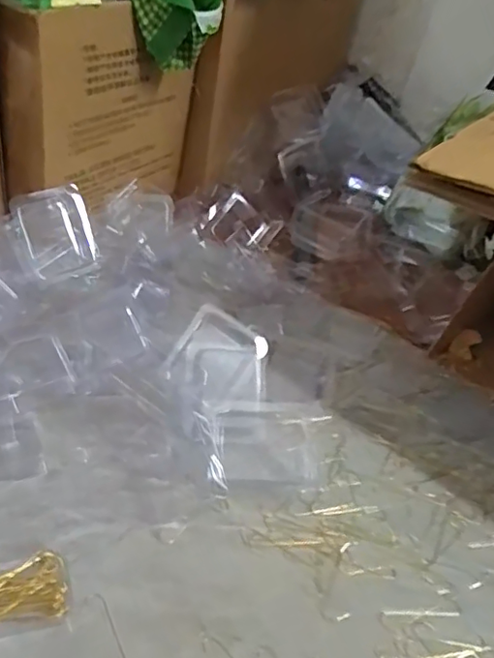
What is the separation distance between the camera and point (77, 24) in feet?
1.916

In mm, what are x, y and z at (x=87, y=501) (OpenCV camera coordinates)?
(-128, 137, 425)

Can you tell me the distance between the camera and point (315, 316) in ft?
2.202

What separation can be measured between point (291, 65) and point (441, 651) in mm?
777

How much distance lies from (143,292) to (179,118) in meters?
0.340

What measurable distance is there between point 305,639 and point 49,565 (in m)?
0.180

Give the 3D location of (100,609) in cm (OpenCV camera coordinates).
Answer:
(-10.1, 19.0, 36.5)

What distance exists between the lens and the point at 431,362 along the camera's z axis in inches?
26.10

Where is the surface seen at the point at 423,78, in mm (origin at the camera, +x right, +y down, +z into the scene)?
(268, -400, 977)

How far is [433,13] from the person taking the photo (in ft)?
3.137

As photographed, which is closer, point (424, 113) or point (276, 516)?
point (276, 516)

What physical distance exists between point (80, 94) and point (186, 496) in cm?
47.4

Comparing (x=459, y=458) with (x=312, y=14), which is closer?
(x=459, y=458)

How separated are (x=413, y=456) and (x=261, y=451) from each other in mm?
140

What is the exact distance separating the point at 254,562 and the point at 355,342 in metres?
0.308

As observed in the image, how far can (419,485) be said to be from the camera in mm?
518

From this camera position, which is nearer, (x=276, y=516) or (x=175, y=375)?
(x=276, y=516)

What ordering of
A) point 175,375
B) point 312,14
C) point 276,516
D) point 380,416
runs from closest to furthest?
1. point 276,516
2. point 175,375
3. point 380,416
4. point 312,14

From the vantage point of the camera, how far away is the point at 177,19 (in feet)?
2.147

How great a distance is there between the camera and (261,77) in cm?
83.9

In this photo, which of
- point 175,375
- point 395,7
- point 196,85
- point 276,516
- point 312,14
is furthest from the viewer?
point 395,7

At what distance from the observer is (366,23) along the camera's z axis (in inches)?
39.74

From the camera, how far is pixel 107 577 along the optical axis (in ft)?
1.255
